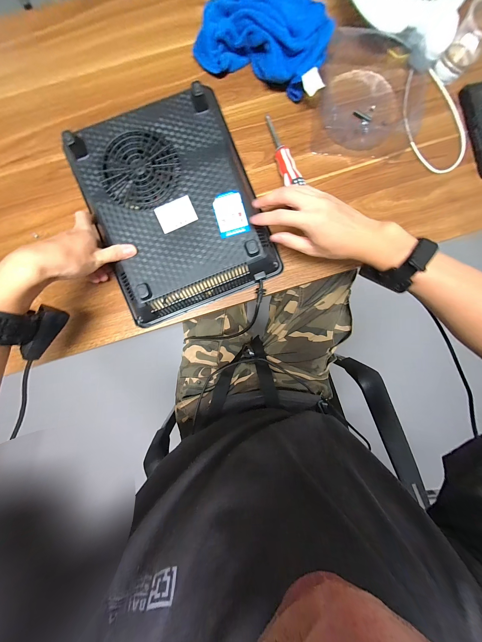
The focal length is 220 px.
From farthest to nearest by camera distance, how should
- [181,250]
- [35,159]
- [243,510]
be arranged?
1. [35,159]
2. [181,250]
3. [243,510]

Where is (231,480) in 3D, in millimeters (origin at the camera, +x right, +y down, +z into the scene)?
(-11, 195, 265)

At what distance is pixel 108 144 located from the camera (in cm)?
33.3

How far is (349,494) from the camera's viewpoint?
9.42 inches

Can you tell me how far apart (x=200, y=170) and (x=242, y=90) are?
0.20 metres

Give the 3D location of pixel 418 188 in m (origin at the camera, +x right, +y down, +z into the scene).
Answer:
(0.333, -0.248, 0.406)

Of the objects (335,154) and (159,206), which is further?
(335,154)

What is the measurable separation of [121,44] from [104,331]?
532mm

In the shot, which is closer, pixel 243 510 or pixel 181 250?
pixel 243 510

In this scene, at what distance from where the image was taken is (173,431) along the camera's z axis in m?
0.58

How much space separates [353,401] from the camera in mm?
561

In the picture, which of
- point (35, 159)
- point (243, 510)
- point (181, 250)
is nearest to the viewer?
point (243, 510)

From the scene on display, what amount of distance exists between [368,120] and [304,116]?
11.7cm

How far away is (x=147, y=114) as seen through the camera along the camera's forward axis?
1.136 feet

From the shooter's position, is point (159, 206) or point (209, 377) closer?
point (159, 206)

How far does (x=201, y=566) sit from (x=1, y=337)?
0.30 metres

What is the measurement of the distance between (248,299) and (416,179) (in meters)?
0.39

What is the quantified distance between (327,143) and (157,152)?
0.30m

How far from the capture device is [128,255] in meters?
0.33

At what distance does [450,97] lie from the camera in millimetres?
405

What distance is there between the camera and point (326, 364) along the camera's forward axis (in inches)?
21.19

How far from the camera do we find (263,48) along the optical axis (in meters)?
0.36

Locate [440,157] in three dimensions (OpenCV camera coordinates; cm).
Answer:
(37.9, -31.0, 41.3)
